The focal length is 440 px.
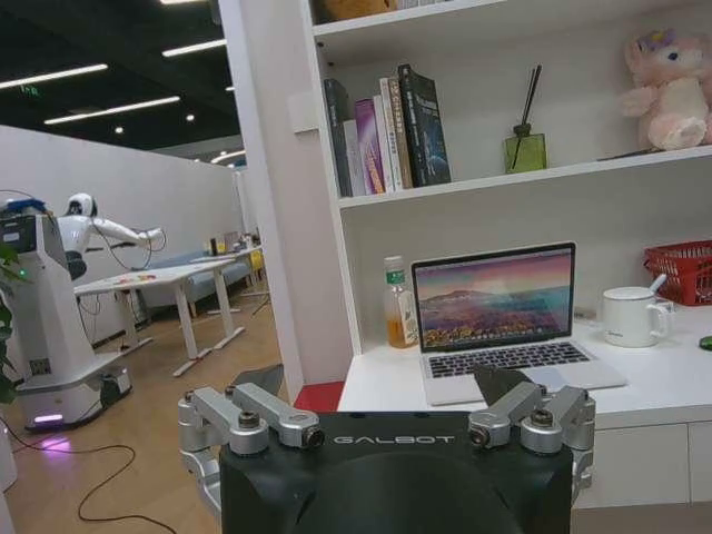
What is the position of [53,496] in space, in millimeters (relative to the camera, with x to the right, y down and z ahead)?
(-1340, 991, 1897)

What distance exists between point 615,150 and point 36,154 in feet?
15.390

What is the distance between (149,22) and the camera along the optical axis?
5726 mm

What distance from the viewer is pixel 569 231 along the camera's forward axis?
42.85 inches

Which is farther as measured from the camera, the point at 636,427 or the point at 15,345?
the point at 15,345

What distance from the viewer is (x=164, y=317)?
17.373 feet

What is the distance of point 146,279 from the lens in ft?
10.513

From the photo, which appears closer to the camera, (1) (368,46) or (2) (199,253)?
(1) (368,46)

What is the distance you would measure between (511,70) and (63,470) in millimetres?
2554

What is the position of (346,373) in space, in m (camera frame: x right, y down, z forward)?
(-0.033, 0.280, 1.201)

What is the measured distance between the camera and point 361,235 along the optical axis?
1.139m

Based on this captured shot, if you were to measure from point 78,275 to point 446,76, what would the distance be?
253.6 cm

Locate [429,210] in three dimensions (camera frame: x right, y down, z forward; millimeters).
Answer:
(182, -155, 1113)

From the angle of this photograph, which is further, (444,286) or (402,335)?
(402,335)

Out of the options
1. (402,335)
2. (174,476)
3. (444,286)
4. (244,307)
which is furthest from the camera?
(244,307)

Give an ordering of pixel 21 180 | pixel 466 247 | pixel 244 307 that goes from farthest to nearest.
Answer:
pixel 244 307, pixel 21 180, pixel 466 247

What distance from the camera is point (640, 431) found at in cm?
58.7

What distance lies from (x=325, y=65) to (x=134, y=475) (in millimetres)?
1965

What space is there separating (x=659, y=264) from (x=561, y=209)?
0.247 meters

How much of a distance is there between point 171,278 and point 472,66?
2.545 metres

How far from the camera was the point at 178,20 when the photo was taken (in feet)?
18.879

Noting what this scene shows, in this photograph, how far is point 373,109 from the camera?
3.024 ft

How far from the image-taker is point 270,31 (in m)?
1.086
